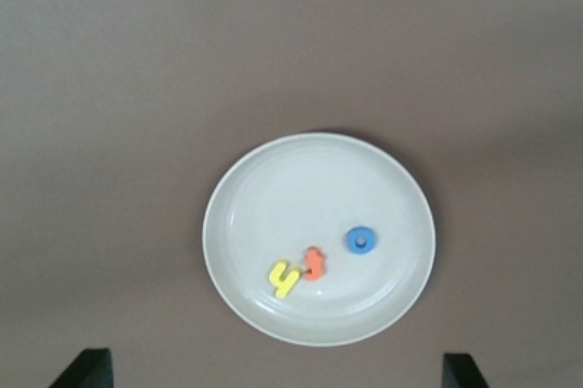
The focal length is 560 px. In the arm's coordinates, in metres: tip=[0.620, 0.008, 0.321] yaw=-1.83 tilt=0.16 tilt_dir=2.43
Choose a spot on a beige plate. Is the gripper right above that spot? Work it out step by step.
Beige plate: at (289, 184)
Where the gripper would land: (328, 138)
Gap right in the image ≈ -0.035 m
Gap up in the image ≈ -0.046 m
Image right, in the arm's axes = (cos(yaw), sin(yaw)) = (cos(-1.83), sin(-1.83)) = (-0.256, -0.967)
Image up, in the arm's axes = (-sin(yaw), cos(yaw)) = (0.967, -0.256)
Move = gap right × image right + gap up × image up = -0.035 × (-0.256, -0.967) + (-0.046) × (0.967, -0.256) = (-0.036, 0.046) m
New position = tip + move = (0.620, 0.008) + (-0.036, 0.046) = (0.584, 0.054) m
Distance to move = √((-0.036)² + 0.046²) = 0.058 m
Lined up (within 0.02 m)? 0.058 ≥ 0.02, so no
